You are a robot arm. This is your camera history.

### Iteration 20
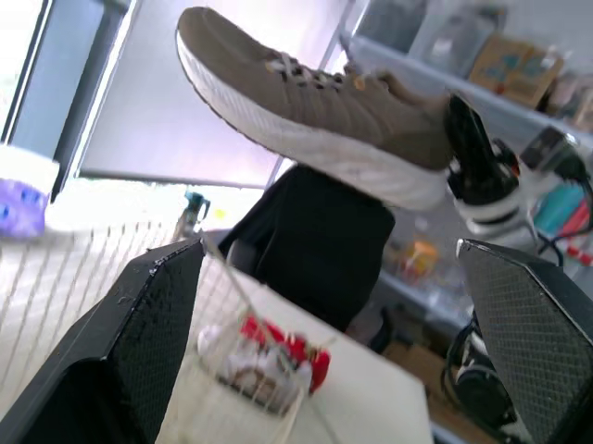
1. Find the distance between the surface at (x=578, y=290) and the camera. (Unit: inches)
2.7in.
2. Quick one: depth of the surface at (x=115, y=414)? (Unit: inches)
2.4in.
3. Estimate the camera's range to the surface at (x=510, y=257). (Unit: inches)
3.1in.
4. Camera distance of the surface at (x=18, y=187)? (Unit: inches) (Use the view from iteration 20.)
20.3in.
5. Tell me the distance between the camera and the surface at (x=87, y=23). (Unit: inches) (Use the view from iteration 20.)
35.2in.

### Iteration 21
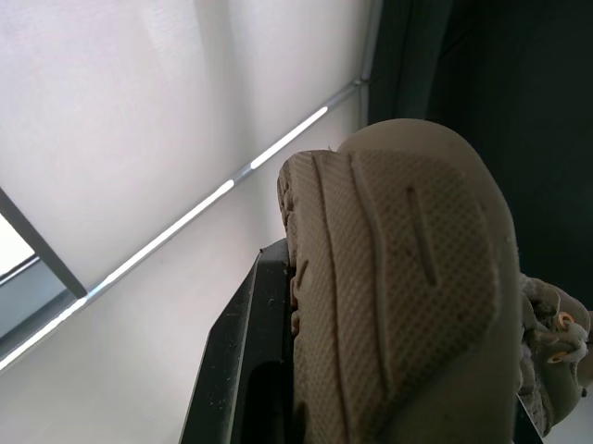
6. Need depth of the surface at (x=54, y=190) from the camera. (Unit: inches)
32.6in.
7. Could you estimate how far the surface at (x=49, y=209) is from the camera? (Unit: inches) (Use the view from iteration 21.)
33.0in.
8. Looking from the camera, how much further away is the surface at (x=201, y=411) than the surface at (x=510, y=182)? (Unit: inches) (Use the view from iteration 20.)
3.7in.

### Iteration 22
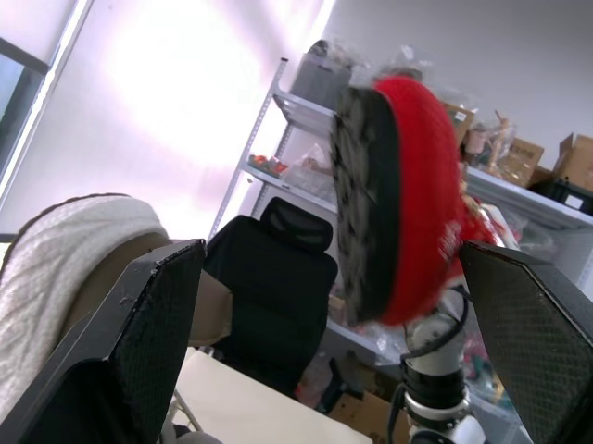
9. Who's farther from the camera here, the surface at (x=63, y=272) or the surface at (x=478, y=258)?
The surface at (x=63, y=272).
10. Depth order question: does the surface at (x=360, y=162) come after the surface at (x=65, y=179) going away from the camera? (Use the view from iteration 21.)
No.
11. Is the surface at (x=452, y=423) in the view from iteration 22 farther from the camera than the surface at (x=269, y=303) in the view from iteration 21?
Yes.
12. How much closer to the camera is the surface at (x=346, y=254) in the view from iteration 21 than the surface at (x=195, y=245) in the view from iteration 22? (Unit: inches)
1.2in.
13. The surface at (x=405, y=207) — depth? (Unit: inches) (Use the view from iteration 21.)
2.4in.
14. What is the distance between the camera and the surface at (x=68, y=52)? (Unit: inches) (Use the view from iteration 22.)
36.8in.
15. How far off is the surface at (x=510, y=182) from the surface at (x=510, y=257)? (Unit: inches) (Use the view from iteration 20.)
11.5in.
